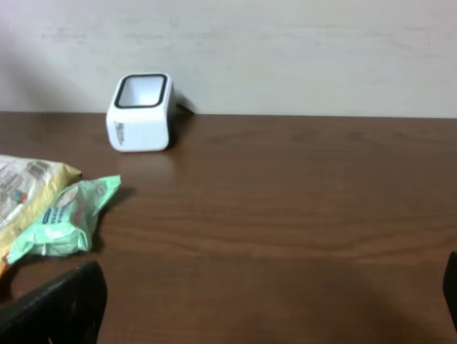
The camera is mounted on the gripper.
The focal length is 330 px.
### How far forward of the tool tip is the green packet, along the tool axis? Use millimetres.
Along where the gripper points, the separation between its tips and the green packet is 178 mm.

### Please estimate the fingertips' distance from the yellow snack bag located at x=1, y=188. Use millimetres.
From the fingertips, the distance to the yellow snack bag comes to 356 mm.

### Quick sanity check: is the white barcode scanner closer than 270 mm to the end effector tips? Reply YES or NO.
NO

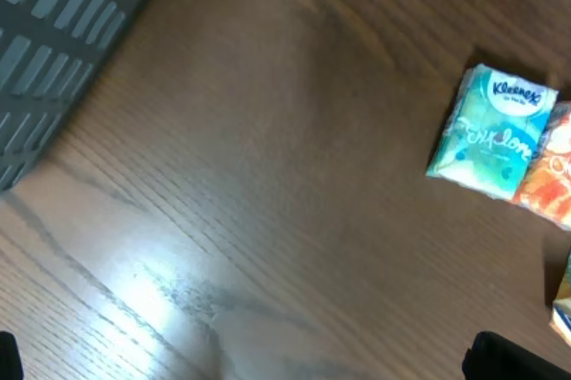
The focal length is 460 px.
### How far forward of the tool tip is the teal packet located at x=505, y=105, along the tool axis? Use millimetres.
Along where the gripper points, the separation between its tips and the teal packet located at x=505, y=105 is 208 mm.

